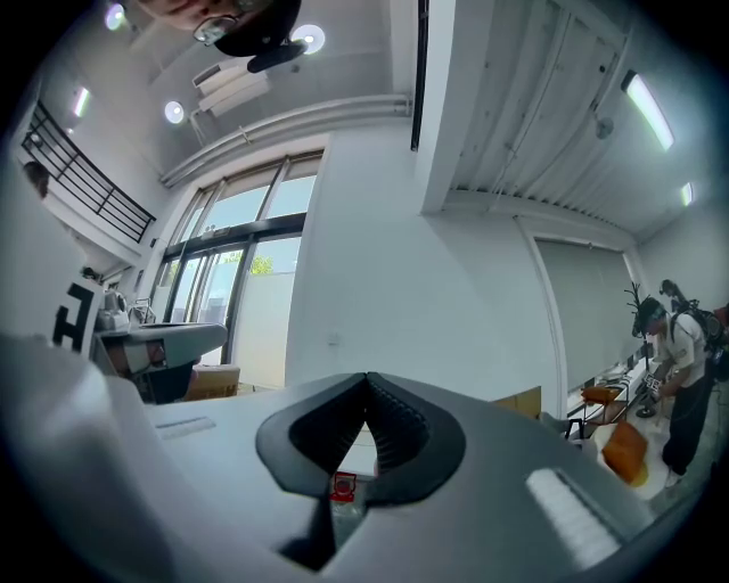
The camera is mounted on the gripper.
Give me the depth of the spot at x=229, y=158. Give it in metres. 2.545
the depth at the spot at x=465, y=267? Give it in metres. 1.330
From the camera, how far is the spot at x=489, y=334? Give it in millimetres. 1133
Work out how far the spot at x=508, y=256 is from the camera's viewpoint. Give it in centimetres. 132.6
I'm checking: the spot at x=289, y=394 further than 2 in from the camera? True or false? true
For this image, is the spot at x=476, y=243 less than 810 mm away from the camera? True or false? false
